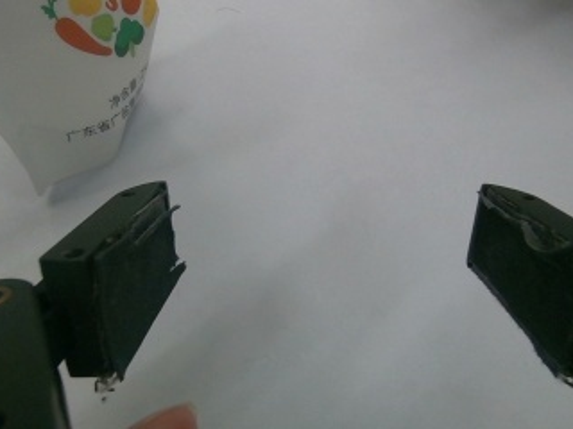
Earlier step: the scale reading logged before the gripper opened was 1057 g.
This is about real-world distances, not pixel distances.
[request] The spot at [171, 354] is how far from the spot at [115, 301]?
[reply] Best guess: 6.9 cm.
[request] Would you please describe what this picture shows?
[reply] Two worn black gripper jaws are open above a plain white surface, with part of a white package printed with colourful vegetables and Chinese text at the upper left and a bit of a fingertip at the bottom edge.
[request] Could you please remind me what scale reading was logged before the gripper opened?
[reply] The logged scale reading was 1057 g.
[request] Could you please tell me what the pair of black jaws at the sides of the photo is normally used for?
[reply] They are normally used for gripping and holding objects.
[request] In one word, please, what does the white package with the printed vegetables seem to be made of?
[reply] Paper
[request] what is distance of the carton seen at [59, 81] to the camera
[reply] It's roughly 13.5 cm from the lens.
